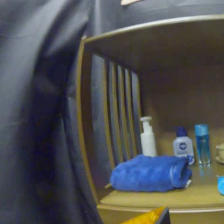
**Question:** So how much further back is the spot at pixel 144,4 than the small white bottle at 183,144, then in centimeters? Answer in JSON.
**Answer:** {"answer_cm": 31.8}

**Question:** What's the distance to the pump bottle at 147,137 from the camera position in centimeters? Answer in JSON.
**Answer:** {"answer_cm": 57.5}

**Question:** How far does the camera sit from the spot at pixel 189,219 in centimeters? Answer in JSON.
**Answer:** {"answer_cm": 27.0}

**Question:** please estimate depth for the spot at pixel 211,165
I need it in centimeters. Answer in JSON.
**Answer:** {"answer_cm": 48.6}

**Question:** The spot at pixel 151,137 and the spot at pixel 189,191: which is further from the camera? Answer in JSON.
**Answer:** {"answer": "spot at pixel 151,137"}

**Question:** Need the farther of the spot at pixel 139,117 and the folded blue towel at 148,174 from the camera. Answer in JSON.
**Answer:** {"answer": "spot at pixel 139,117"}

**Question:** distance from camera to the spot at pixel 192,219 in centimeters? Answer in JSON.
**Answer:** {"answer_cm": 26.7}

